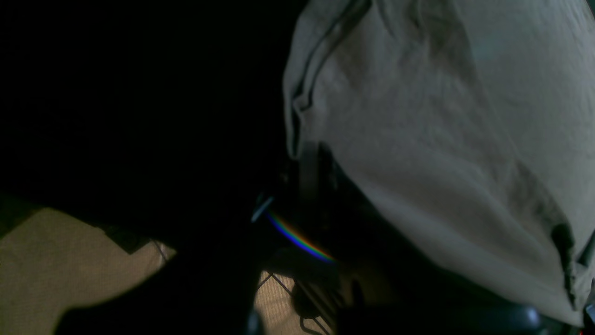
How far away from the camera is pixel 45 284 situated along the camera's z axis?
674 millimetres

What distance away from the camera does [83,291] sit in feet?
2.342

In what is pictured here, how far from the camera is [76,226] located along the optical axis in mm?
692

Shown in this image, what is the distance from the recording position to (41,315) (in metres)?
0.675

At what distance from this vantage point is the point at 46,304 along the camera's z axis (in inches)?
26.72

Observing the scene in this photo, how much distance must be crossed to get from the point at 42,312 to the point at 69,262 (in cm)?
15.1

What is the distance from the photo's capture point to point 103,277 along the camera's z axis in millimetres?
730

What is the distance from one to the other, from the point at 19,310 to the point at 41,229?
22.5 cm

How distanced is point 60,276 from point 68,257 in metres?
0.055

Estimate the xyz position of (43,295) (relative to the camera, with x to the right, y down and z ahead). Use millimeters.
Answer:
(-707, 342, 674)

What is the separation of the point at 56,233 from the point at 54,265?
9.2cm

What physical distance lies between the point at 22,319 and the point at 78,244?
23.6 centimetres

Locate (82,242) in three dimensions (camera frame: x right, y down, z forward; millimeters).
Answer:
(-617, 202, 701)

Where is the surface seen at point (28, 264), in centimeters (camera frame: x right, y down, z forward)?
(-72.6, 25.1, 65.3)

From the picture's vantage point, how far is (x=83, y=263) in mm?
708

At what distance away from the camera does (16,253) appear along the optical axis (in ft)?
2.095

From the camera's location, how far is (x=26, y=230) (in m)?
0.644
